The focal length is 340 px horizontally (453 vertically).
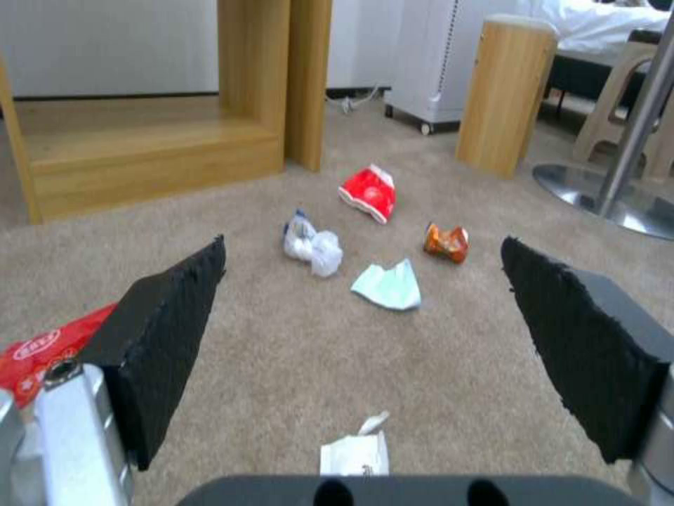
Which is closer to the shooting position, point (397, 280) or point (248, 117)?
point (397, 280)

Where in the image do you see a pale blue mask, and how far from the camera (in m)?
(387, 284), 0.638 m

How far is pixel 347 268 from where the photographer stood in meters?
0.689

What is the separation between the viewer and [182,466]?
1.229 ft

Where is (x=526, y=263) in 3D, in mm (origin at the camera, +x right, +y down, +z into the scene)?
(63, 3, 114)

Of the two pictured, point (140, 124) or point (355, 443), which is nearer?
point (355, 443)

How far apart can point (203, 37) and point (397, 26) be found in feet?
3.991

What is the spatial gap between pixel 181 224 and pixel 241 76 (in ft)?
1.602

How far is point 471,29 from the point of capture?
1500mm

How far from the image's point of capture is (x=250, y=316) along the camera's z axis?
55.6cm

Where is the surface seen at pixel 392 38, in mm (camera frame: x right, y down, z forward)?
(327, -959, 2055)

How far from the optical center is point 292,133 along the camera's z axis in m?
1.065

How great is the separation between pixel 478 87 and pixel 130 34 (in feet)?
4.070

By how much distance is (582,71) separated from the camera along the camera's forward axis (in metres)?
2.122

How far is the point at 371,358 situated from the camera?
0.523 metres

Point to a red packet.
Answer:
(53, 351)

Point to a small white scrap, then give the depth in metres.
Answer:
[355,450], 0.399 metres

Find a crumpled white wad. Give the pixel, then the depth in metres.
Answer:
(313, 247), 0.658 metres

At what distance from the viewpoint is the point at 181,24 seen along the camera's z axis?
1245mm

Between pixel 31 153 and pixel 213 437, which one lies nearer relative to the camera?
pixel 213 437

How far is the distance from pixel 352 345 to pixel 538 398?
28.7 cm

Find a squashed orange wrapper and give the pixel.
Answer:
(446, 242)
